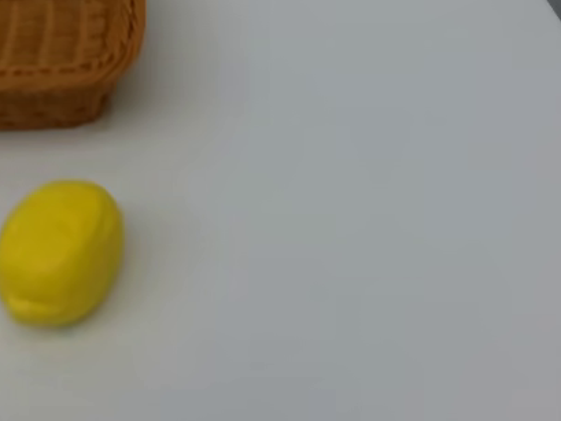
Need to know the nearer one: pixel (152,221) or pixel (243,70).

Pixel (152,221)

So how far away from us is pixel (103,381) in this picture in mm?

Roughly 411 millimeters

From where the camera is, is pixel (36,174) the more distant one compared to pixel (287,11)?

Nope

